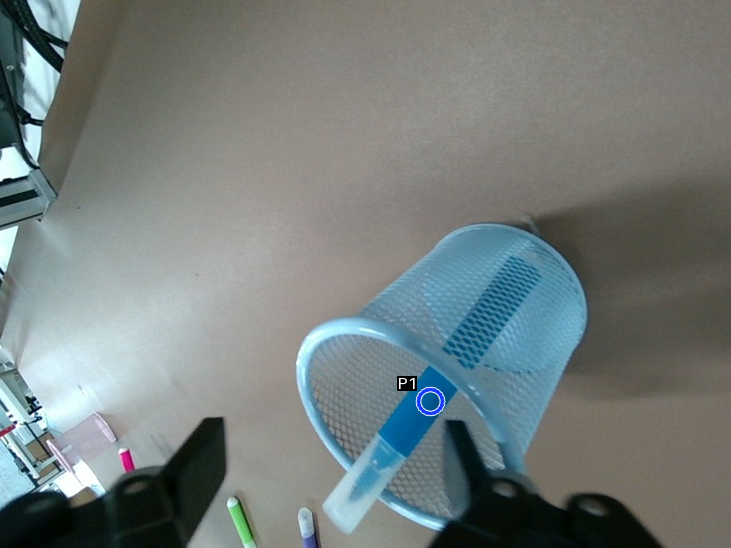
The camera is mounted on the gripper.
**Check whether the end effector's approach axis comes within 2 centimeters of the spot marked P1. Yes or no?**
no

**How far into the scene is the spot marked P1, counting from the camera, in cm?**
16.5 centimeters

